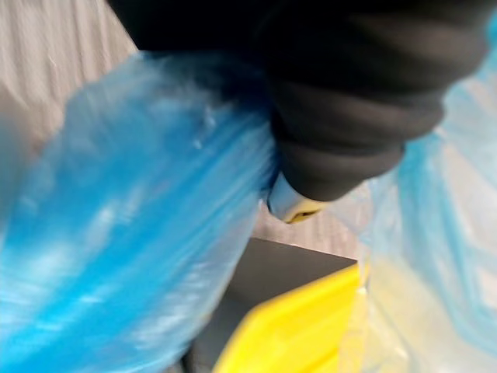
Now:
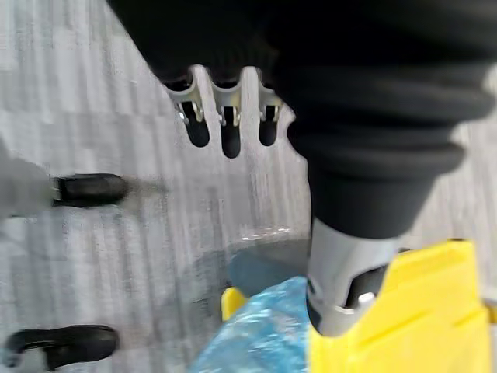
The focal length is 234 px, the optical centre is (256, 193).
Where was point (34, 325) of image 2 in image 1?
out of view
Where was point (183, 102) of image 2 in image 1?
moved
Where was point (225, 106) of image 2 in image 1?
moved
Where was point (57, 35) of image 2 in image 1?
out of view
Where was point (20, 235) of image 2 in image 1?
out of view
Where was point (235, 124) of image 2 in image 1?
moved
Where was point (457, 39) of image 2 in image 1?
on the gripper
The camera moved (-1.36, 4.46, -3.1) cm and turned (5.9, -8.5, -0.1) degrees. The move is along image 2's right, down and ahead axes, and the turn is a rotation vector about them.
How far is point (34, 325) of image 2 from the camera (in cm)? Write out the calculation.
Match in image 1: out of view, so can't triangulate
Depth ~ 45.6 cm
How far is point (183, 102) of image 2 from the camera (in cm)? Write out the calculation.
Match in image 1: it moved, so can't triangulate
Depth ~ 13.3 cm
